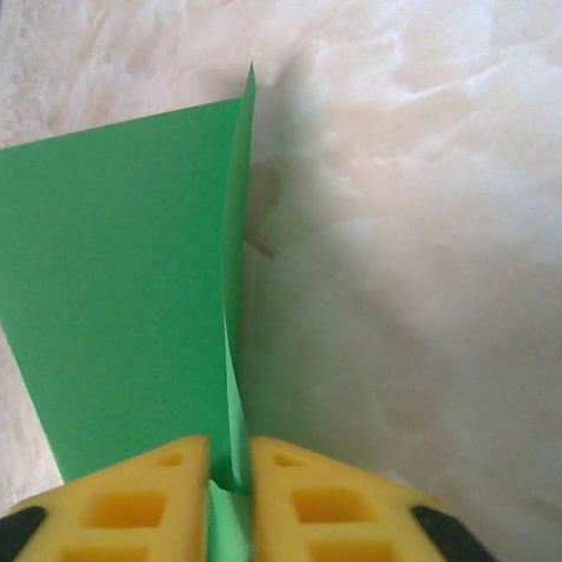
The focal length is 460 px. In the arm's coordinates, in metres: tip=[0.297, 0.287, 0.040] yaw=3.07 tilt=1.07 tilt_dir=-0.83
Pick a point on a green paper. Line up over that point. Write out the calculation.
Green paper: pixel (103, 233)
Going straight down, the gripper lands at: (326, 446)
Error right in the picture ≈ -0.039 m
Error up in the picture ≈ 0.056 m
Picture right, in the arm's axes = (cos(yaw), sin(yaw)) = (cos(3.07), sin(3.07)) = (-0.997, 0.072)
Picture up, in the arm's axes = (-sin(yaw), cos(yaw)) = (-0.072, -0.997)
Move = error right × picture right + error up × picture up = -0.039 × (-0.997, 0.072) + 0.056 × (-0.072, -0.997) = (0.035, -0.059) m
New position = tip + move = (0.297, 0.287) + (0.035, -0.059) = (0.332, 0.228) m
Distance to move = √(0.035² + (-0.059)²) = 0.069 m
Lined up before moving (within 0.02 m)? 0.069 ≥ 0.02, so no
